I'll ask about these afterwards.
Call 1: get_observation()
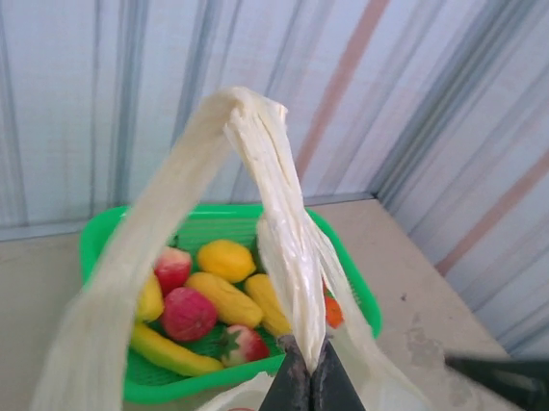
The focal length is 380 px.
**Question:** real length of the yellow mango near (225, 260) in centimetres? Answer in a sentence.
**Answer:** The true length of the yellow mango near (225, 260), not its pixel size, is 8.8cm.

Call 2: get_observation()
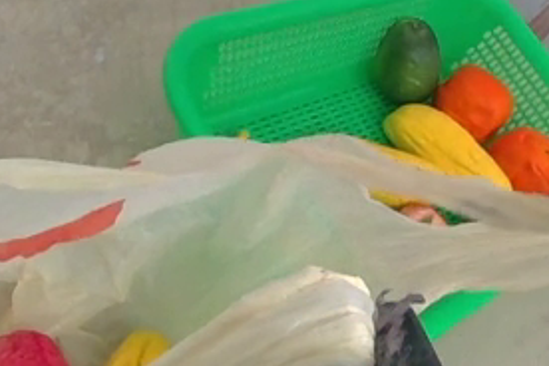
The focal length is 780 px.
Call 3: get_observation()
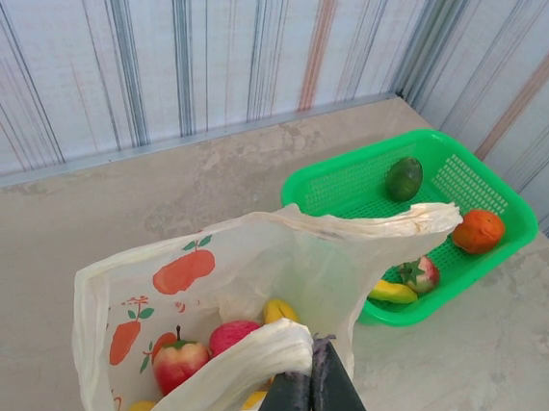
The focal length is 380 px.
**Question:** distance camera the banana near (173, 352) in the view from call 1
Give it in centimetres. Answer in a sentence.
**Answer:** Seen from the camera, the banana near (173, 352) in the view from call 1 lies at a depth of 45.3cm.

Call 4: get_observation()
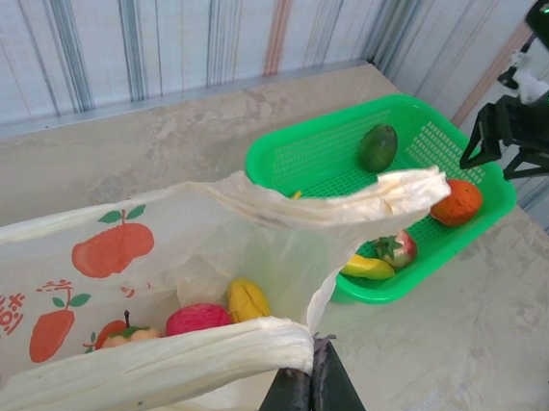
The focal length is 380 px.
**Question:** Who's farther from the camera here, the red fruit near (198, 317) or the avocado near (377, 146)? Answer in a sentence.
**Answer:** Comparing the avocado near (377, 146) and the red fruit near (198, 317), the more distant object is the avocado.

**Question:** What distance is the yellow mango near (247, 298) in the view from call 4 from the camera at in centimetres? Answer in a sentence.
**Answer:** Measured from the camera, the yellow mango near (247, 298) in the view from call 4 is 42.2cm away.

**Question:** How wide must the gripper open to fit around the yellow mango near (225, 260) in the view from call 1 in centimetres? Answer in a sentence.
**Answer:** Side to side, the width of the yellow mango near (225, 260) in the view from call 1 is about 5.8cm.

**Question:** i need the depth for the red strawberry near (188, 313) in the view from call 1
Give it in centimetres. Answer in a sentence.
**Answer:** In camera coordinates, the red strawberry near (188, 313) in the view from call 1 has a depth of 46.2cm.

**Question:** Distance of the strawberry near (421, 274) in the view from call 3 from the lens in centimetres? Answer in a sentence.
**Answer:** The distance from the camera to the strawberry near (421, 274) in the view from call 3 comes out to 54.1cm.

